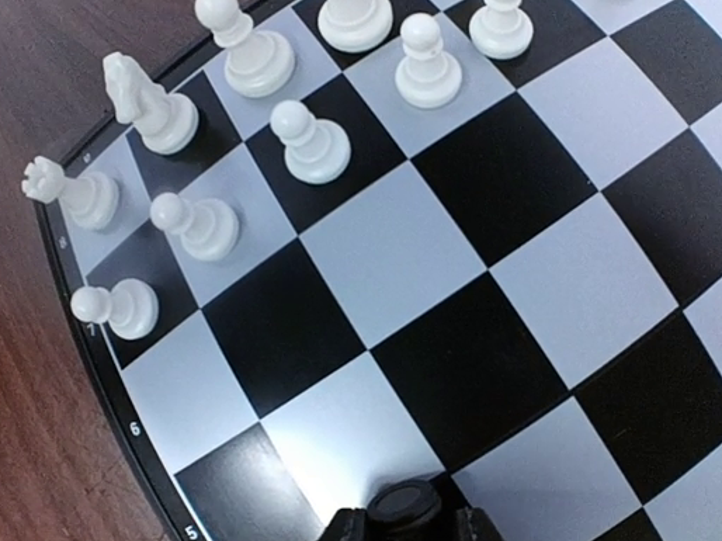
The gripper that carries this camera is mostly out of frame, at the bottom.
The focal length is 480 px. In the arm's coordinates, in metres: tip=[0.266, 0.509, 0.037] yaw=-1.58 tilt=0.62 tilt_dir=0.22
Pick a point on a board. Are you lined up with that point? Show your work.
Board: at (558, 301)
Going straight down, the gripper lands at: (410, 533)
Error right in the picture ≈ 0.033 m
Error up in the picture ≈ 0.049 m
Picture right, in the arm's axes = (cos(yaw), sin(yaw)) = (cos(-1.58), sin(-1.58)) = (-0.009, -1.000)
Picture up, in the arm's axes = (-sin(yaw), cos(yaw)) = (1.000, -0.009)
Move = error right × picture right + error up × picture up = 0.033 × (-0.009, -1.000) + 0.049 × (1.000, -0.009) = (0.049, -0.033) m
New position = tip + move = (0.266, 0.509) + (0.049, -0.033) = (0.315, 0.476) m
Distance to move = √(0.049² + (-0.033)²) = 0.059 m
Lined up (within 0.02 m)? 0.059 ≥ 0.02, so no
